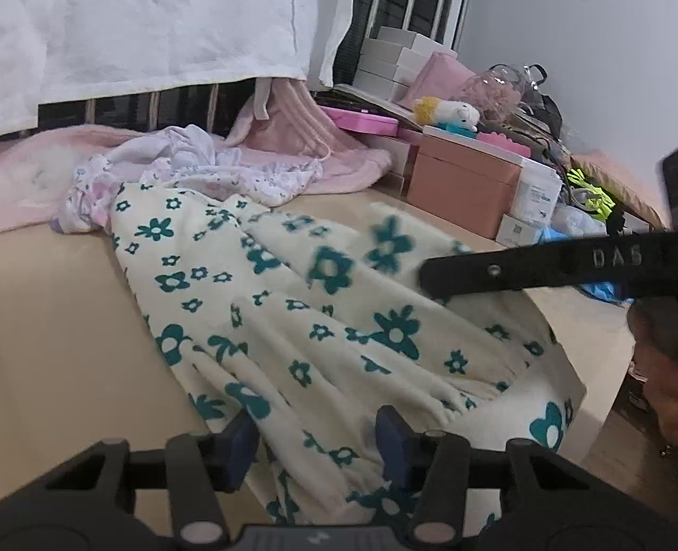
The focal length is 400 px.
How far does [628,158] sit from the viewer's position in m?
0.889

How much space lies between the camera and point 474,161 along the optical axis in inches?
22.86

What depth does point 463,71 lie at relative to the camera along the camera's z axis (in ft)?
2.341

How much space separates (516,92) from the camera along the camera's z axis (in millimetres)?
677

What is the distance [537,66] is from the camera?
99.8 cm

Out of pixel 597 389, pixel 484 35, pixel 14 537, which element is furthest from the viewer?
pixel 484 35

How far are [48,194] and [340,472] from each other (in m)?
0.451

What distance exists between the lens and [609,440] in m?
1.143

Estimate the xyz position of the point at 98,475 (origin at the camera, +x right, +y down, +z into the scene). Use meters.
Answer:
(-0.055, 0.044, 0.070)

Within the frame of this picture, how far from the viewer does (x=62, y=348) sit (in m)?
0.189

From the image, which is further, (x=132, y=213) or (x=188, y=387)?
(x=132, y=213)

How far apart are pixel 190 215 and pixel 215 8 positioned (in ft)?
1.719

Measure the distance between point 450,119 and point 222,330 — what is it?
583 millimetres

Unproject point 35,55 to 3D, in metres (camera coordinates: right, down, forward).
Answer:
(-0.464, -0.371, 0.409)

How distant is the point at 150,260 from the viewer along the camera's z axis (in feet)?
0.920

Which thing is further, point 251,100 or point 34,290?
point 251,100

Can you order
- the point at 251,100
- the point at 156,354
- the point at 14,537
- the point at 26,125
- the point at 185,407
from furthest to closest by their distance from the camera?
the point at 251,100 → the point at 26,125 → the point at 156,354 → the point at 185,407 → the point at 14,537

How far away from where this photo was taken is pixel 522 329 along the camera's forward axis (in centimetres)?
17.8

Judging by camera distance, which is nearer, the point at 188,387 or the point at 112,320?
the point at 188,387

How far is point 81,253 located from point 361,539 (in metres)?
0.345

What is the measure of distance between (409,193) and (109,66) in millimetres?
576

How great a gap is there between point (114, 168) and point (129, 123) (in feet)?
1.270

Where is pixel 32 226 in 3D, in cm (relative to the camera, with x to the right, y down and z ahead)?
(-33.2, -6.5, 33.4)
